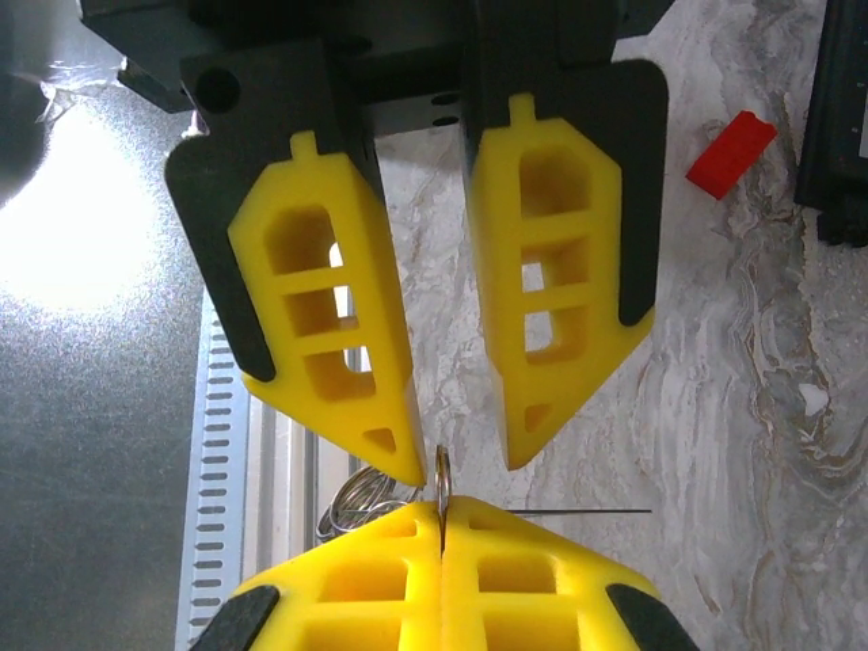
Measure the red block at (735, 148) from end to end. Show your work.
Physical size ≈ 6.5 cm
Endpoints: (702, 187), (760, 121)
Size in pixels = sqrt((760 - 702)^2 + (187 - 121)^2) = 88 px
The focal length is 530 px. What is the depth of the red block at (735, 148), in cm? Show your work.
Depth = focal length * physical size / size in pixels = 530 * 6.5 / 88 = 39.1 cm
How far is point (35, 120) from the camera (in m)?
0.453
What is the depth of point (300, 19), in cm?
7.4
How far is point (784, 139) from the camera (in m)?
0.412
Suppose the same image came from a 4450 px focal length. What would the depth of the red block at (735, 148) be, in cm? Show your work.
Depth = focal length * physical size / size in pixels = 4450 * 6.5 / 88 = 328.7 cm
